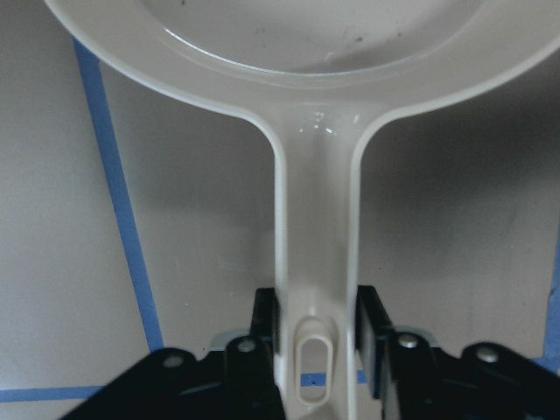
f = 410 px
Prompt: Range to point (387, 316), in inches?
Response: Approximately 5.1 inches

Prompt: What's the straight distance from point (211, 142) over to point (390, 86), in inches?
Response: Approximately 3.6 inches

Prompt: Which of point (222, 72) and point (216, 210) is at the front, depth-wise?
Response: Point (222, 72)

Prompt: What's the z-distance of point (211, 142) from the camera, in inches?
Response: Approximately 8.1 inches

